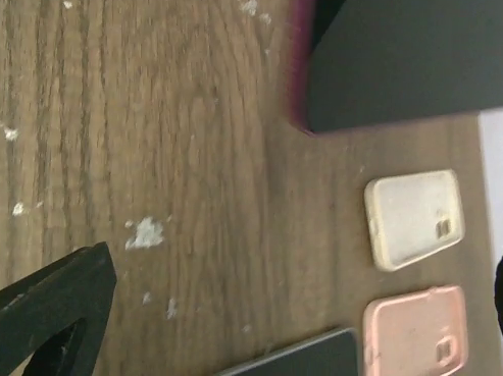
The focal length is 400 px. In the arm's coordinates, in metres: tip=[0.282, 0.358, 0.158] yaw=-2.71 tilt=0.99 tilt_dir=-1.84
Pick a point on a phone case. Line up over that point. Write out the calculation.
Phone case: pixel (414, 215)
Where the gripper would land: (108, 253)
Gap right in the image ~ 0.272 m
Gap up in the image ~ 0.030 m
Image right, in the arm's axes = (cos(yaw), sin(yaw)) = (cos(-2.71), sin(-2.71)) = (-0.908, -0.418)
Image up, in the arm's axes = (-sin(yaw), cos(yaw)) = (0.418, -0.908)
Move = gap right * image right + gap up * image up = 0.272 * (-0.908, -0.418) + 0.030 * (0.418, -0.908) = (-0.234, -0.141) m
Goal = tip + move = (0.282, 0.358) + (-0.234, -0.141) = (0.048, 0.217) m
Distance to move = sqrt((-0.234)**2 + (-0.141)**2) = 0.273 m
Lined up before the move (within 0.02 m)? 0.273 >= 0.02, so no
